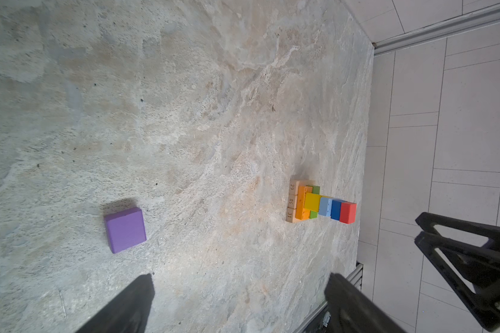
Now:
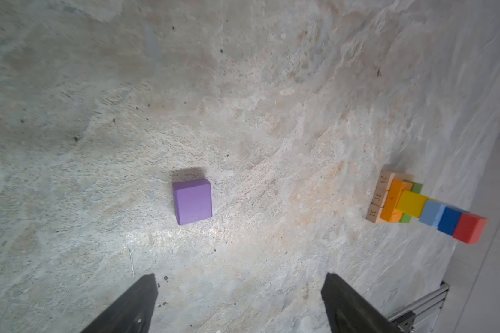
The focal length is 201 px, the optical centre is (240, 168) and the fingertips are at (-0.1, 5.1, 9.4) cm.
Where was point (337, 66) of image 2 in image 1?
[241, 105]
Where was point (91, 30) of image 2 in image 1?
[12, 89]
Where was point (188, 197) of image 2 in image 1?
[120, 226]
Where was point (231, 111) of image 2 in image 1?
[156, 146]
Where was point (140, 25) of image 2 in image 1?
[63, 84]
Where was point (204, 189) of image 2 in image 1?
[136, 216]
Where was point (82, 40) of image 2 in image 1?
[2, 98]
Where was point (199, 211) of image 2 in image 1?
[133, 237]
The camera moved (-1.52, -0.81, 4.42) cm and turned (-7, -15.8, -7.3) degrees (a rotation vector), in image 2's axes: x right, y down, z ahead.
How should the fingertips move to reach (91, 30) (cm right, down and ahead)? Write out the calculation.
Match in image 1: (12, 89)
Lens distortion: small, but non-square pixels can throw off triangulation
Estimated depth ≈ 12.4 cm
Right of the camera ≈ -9.1 cm
Down from the camera ≈ -8.0 cm
Offset = (right, down, depth) - fingertips = (-9.1, -8.0, 12.4) - (-0.1, 5.1, 9.4) = (-9.0, -13.1, 3.0) cm
Between the fingers? no
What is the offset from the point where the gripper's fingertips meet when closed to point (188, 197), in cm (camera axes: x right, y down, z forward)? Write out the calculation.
Match in image 1: (120, 226)
Lens distortion: small, but non-square pixels can throw off triangulation
Estimated depth ≈ 16.2 cm
Right of the camera ≈ -4.1 cm
Down from the camera ≈ 2.1 cm
Offset = (right, down, depth) - fingertips = (-4.1, 2.1, 16.2) - (-0.1, 5.1, 9.4) = (-4.0, -3.0, 6.8) cm
Between the fingers? no
